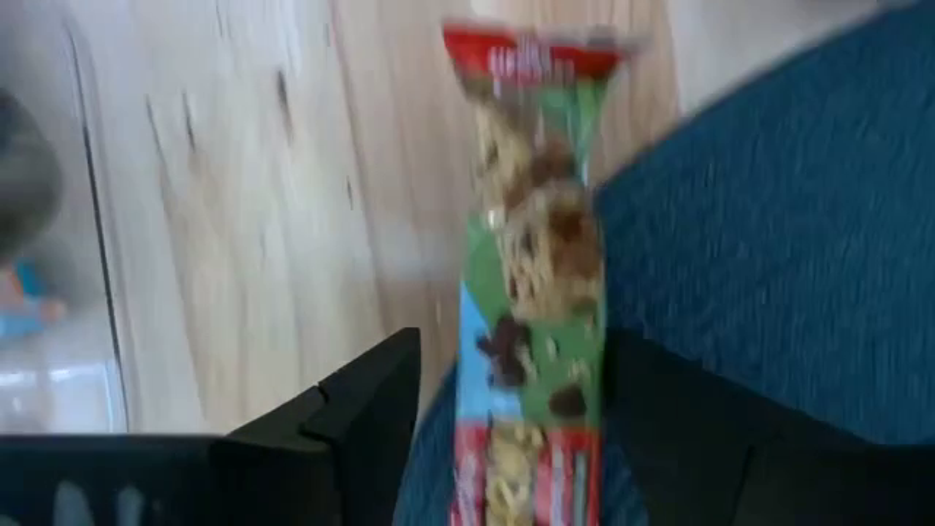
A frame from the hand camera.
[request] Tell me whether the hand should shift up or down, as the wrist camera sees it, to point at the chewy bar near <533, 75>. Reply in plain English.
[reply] It has to go up to point at the chewy bar near <533, 75>.
